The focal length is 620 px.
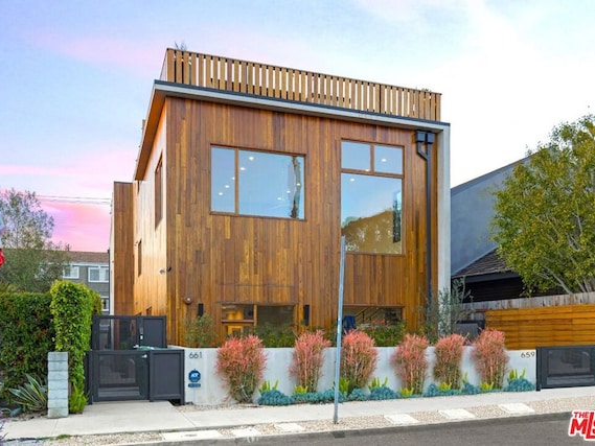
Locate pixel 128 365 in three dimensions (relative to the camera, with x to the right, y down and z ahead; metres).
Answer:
(-2.91, 2.44, 10.63)

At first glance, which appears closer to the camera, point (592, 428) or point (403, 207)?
point (592, 428)

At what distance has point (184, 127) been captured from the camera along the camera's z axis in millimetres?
13576

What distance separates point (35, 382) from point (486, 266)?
1312 centimetres

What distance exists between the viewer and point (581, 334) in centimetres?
1394

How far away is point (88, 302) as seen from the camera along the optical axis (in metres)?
10.3

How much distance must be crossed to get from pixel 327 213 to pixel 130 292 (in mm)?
12012

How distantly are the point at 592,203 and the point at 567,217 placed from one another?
625mm

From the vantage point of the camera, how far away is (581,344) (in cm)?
1396

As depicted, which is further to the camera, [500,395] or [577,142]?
[577,142]

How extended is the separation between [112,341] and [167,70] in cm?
586

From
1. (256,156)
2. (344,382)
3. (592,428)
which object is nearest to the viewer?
(592,428)

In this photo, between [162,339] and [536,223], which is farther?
[536,223]

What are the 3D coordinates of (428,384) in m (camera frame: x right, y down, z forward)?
(2.57, 3.19, 12.31)

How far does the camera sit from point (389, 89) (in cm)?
1572

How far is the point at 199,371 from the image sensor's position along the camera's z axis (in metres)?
10.9

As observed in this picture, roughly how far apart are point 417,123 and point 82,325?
9.59 meters

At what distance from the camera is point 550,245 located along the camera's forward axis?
14.8 metres

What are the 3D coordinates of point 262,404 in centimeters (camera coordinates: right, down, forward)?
(-60, 317, 1082)

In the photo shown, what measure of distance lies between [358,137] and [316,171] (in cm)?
147

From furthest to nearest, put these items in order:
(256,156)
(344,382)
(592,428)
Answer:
(256,156) → (344,382) → (592,428)

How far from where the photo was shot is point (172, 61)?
534 inches

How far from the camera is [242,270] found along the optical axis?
13.8 metres
